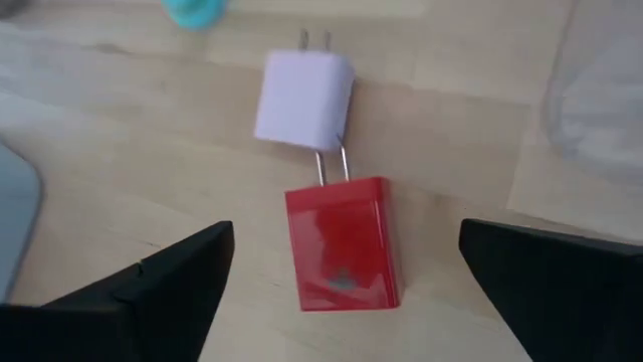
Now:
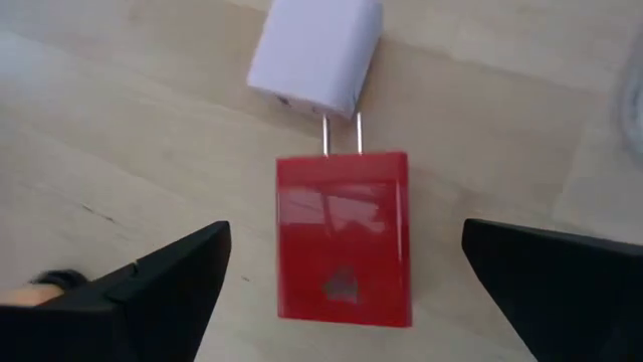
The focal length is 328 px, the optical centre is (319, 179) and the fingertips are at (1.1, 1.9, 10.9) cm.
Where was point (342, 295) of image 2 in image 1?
[345, 288]
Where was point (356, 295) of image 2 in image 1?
[355, 287]
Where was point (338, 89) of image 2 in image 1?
[322, 133]
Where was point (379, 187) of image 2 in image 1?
[363, 205]
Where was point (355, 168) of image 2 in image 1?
[344, 193]
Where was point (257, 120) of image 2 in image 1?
[265, 158]
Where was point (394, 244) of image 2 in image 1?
[379, 247]
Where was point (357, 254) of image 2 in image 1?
[349, 259]
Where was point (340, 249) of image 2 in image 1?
[340, 254]
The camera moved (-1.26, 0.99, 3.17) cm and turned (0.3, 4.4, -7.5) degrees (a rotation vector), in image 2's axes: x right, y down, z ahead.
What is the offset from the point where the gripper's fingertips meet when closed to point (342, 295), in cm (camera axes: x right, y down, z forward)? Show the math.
Match in image 1: (345, 288)
Lens distortion: small
Without the rotation = (345, 288) rotated by (-0.3, -4.4, 7.5) degrees = (305, 291)
Parallax in x = 305 - 342 = -37 px
Pixels from centre = 305 - 319 = -14 px
Depth = (focal length × move right - pixels from centre × move ahead) / parallax = (328 × (-1.26) - (-14) × 3.17) / (-37) = (-413.28 - (-44.38)) / (-37) = -368.9 / (-37) = 10.0 cm
Right of the camera = (x - centre x) × depth / focal length = (342 - 319) × 10.0 / 328 = 0.7 cm
Down from the camera = (y - centre y) × depth / focal length = (295 - 179) × 10.0 / 328 = 3.5 cm
Offset = (right, down, depth) - fingertips = (0.7, 3.5, 10.0) - (1.1, 1.9, 10.9) = (-0.4, 1.6, -0.9) cm
Is that point where the fingertips would close? maybe
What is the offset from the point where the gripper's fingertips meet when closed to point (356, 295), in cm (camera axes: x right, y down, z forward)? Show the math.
Match in image 1: (355, 287)
Lens distortion: small
Without the rotation = (355, 287) rotated by (-0.3, -4.4, 7.5) degrees = (315, 291)
Parallax in x = 315 - 356 = -41 px
Pixels from centre = 315 - 319 = -4 px
Depth = (focal length × move right - pixels from centre × move ahead) / parallax = (328 × (-1.26) - (-4) × 3.17) / (-41) = (-413.28 - (-12.68)) / (-41) = -400.6 / (-41) = 9.8 cm
Right of the camera = (x - centre x) × depth / focal length = (356 - 319) × 9.8 / 328 = 1.1 cm
Down from the camera = (y - centre y) × depth / focal length = (295 - 179) × 9.8 / 328 = 3.5 cm
Offset = (right, down, depth) - fingertips = (1.1, 3.5, 9.8) - (1.1, 1.9, 10.9) = (0.0, 1.6, -1.1) cm
Is that point where the fingertips would close? maybe
